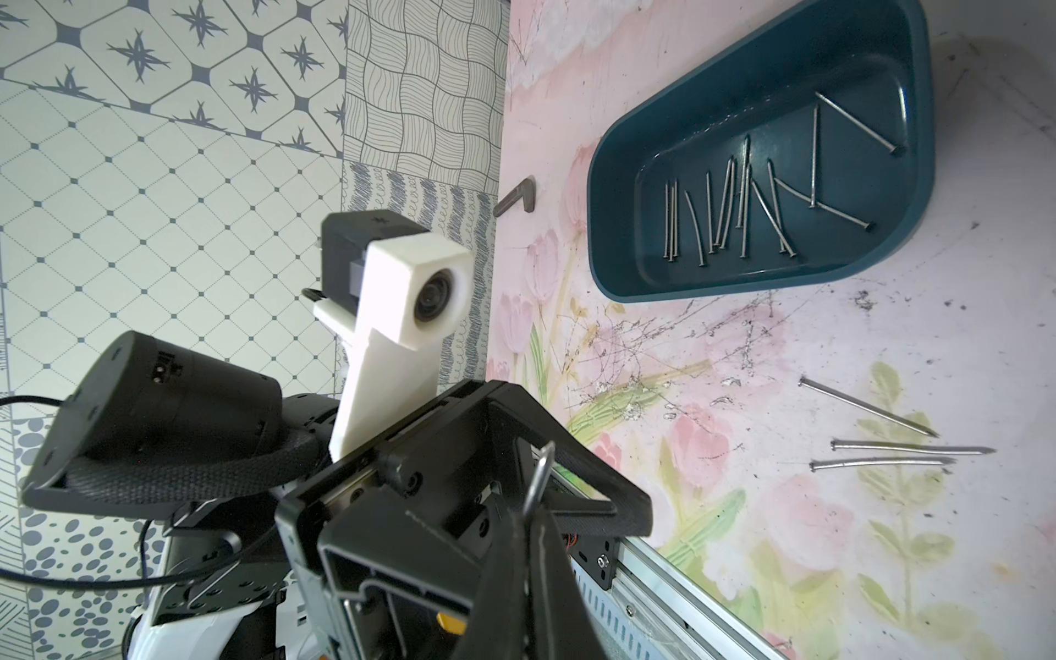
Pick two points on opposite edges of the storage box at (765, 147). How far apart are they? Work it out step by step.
Real span ≈ 24.7 cm
Endpoints: (591, 163), (933, 132)
Span in the image = √((933 - 591)² + (163 - 132)²) = 343 px
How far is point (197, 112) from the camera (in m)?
0.475
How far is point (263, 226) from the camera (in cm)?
53.1
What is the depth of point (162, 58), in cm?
45.1
